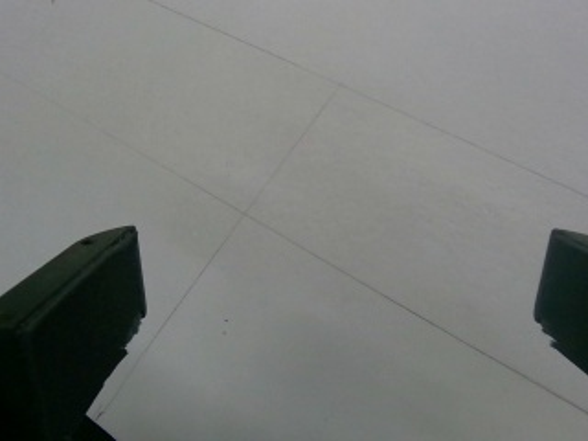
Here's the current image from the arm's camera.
Prompt: The point at column 179, row 395 and the point at column 6, row 258: which is further from the camera?
a: the point at column 6, row 258
b: the point at column 179, row 395
Response: a

Prompt: In terms of distance from the camera, by what margin does the point at column 366, row 105 exceed the point at column 127, row 408?
a: 5.0 centimeters
b: 8.5 centimeters
Response: a

Prompt: Looking at this photo, what's the depth of the point at column 78, row 155?
a: 36.1 centimeters
b: 60.0 centimeters
c: 21.7 centimeters
d: 99.9 centimeters
Response: c

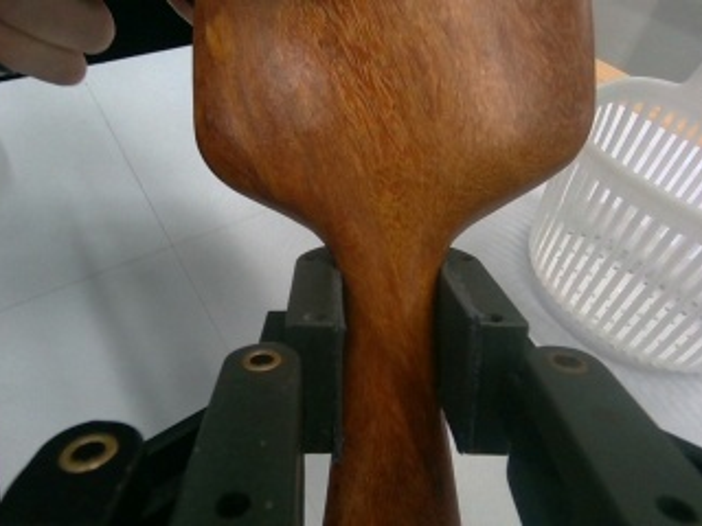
Prompt: The point at column 540, row 470 and the point at column 187, row 312: which is further from the camera?
a: the point at column 540, row 470
b: the point at column 187, row 312
Response: b

Prompt: In terms of distance from the camera, by what margin does the point at column 130, row 351 exceed the point at column 575, row 60?
a: 15.7 centimeters
b: 24.4 centimeters
c: 10.1 centimeters
Response: a

Prompt: Looking at this photo, what's the depth of the point at column 395, row 172?
a: 31.1 centimeters
b: 8.3 centimeters
c: 60.3 centimeters
d: 16.0 centimeters
Response: b

